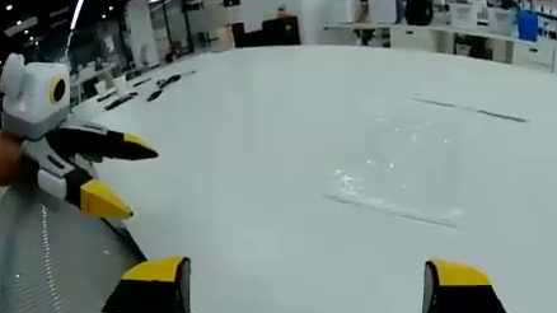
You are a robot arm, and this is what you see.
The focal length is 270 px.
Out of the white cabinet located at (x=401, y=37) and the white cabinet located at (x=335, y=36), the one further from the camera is the white cabinet located at (x=335, y=36).
